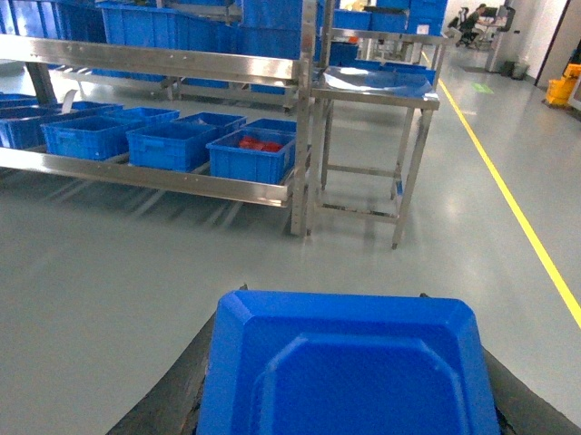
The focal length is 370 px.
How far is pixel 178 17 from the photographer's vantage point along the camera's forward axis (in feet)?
4.873

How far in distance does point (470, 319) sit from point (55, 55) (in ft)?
6.534

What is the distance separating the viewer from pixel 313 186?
1.858m

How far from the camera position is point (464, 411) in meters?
0.062

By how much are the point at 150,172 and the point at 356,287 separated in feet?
3.710

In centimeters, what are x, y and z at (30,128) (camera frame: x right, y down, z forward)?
(-140.7, -51.6, 191.2)

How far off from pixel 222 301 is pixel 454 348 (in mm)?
43

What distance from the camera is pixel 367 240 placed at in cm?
201.2

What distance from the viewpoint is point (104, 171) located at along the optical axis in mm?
1827

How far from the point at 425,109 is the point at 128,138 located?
139.2 centimetres

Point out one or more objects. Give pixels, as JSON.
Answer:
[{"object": "brushed-steel bottom shelf", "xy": [144, 177]}]

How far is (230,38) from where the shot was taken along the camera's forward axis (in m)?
2.019

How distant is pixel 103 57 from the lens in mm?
1532

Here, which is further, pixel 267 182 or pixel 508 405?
pixel 267 182

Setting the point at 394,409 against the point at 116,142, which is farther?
the point at 116,142

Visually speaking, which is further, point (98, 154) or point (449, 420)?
point (98, 154)

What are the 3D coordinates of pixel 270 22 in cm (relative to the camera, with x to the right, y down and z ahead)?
(-14.3, -101.1, 180.1)

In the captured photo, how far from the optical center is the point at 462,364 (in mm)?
62
